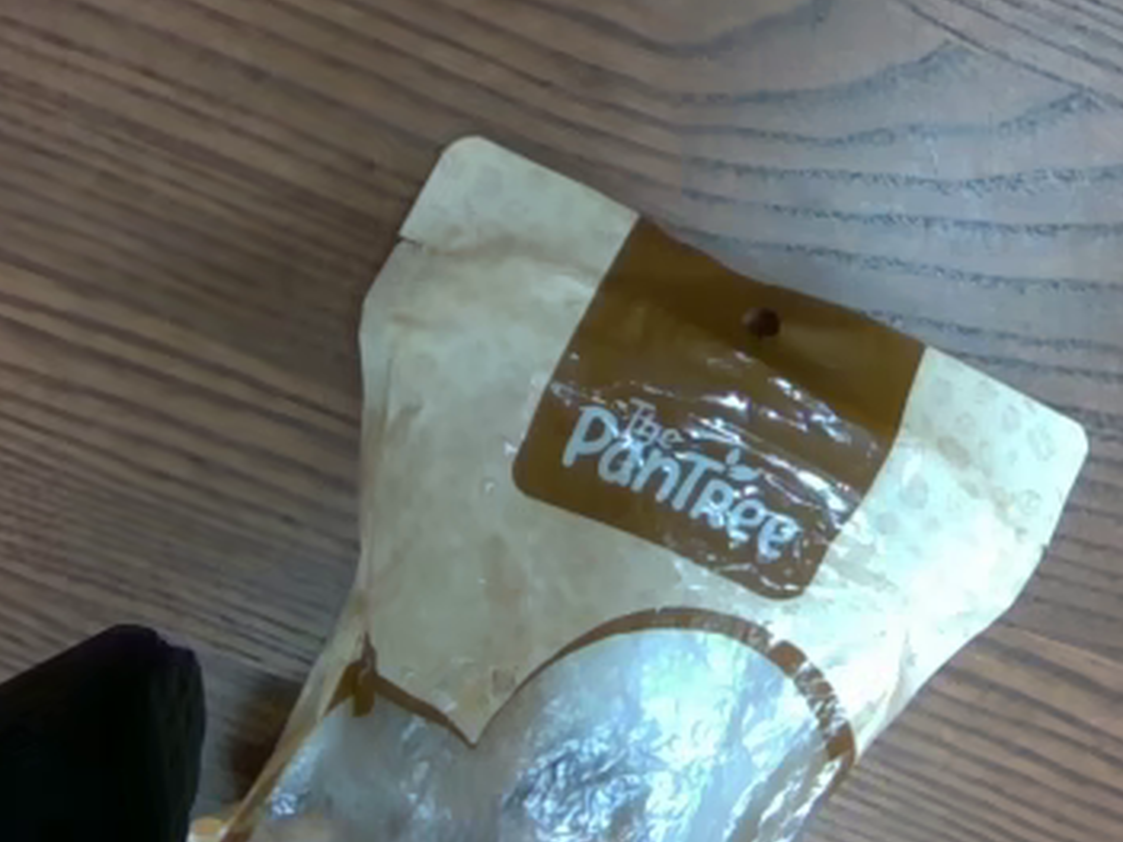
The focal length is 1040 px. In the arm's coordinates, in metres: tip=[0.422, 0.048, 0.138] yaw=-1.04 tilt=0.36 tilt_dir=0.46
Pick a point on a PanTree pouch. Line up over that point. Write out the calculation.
PanTree pouch: pixel (715, 501)
Going straight down, the gripper lands at: (667, 430)
Offset right in the picture: about 0.010 m
Offset up in the picture: about -0.016 m
Picture right, in the arm's axes = (cos(yaw), sin(yaw)) = (cos(-1.04), sin(-1.04)) = (0.506, -0.862)
Picture up, in the arm's axes = (-sin(yaw), cos(yaw)) = (0.862, 0.506)
Move = offset right * picture right + offset up * picture up = 0.010 * (0.506, -0.862) + (-0.016) * (0.862, 0.506) = (-0.009, -0.017) m
New position = tip + move = (0.422, 0.048) + (-0.009, -0.017) = (0.413, 0.031) m
Length of the move = sqrt((-0.009)^2 + (-0.017)^2) = 0.019 m
Lined up to begin with (within 0.02 m)? 0.019 < 0.02, so yes
